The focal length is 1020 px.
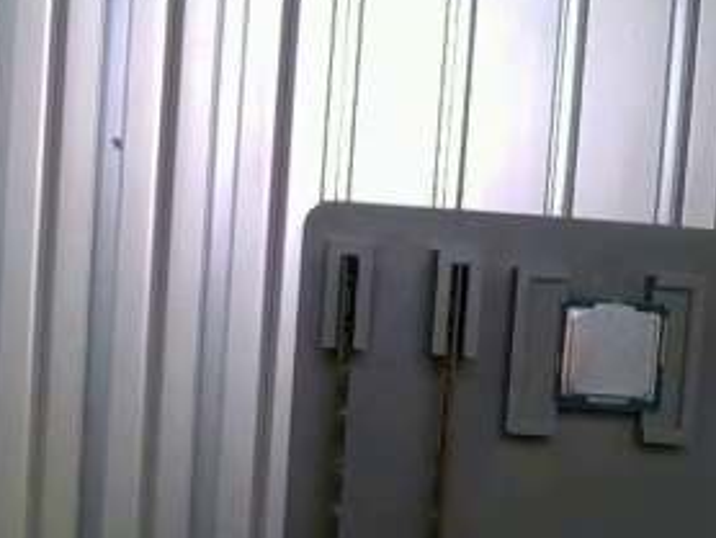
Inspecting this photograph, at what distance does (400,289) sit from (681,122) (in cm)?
11.5

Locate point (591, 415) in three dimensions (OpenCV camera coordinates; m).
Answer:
(0.080, 0.051, 0.349)

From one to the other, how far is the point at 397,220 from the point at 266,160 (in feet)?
0.164

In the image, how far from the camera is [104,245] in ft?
1.161

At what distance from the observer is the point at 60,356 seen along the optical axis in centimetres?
35.2

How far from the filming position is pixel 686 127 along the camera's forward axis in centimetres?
36.0

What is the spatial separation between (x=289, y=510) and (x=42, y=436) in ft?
0.296

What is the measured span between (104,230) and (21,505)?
0.100m

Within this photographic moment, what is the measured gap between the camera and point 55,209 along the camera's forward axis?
0.354m

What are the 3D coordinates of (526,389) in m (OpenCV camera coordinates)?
(0.057, 0.041, 0.341)

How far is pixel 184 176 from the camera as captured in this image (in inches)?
13.99

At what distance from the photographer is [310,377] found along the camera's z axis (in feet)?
1.137

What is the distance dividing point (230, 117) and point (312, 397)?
101 millimetres

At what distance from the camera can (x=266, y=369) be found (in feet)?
1.163

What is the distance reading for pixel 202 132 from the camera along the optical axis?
1.168ft

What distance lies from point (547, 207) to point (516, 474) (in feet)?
0.306

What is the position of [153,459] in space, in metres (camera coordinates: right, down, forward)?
(-0.072, 0.067, 0.351)

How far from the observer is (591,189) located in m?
0.358
